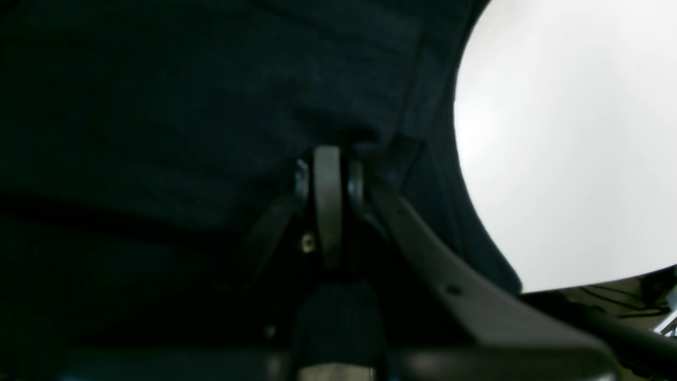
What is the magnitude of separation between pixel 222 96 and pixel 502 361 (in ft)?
0.45

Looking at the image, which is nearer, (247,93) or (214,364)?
(214,364)

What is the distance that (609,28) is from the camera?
0.17 meters

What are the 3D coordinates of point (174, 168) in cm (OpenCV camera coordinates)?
(-7.4, -1.0, 12.9)

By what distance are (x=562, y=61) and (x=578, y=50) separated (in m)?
0.01

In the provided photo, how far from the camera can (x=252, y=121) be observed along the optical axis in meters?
0.13

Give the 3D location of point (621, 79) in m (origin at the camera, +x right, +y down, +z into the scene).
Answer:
(0.172, -0.068, 0.174)

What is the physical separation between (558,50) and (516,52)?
0.03m

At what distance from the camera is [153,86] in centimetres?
13.0

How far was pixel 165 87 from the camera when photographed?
0.13m

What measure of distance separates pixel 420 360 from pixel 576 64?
0.21 m

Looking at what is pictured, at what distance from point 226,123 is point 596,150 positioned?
0.22 metres

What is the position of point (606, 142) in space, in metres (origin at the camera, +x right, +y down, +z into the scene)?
(0.166, -0.030, 0.178)

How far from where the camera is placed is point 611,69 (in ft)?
0.57

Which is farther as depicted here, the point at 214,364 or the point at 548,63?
the point at 548,63

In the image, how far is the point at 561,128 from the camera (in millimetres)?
173

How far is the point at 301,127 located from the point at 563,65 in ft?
0.52

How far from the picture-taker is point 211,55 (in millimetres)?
132

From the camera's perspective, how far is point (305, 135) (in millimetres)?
135

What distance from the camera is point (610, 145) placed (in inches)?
7.02
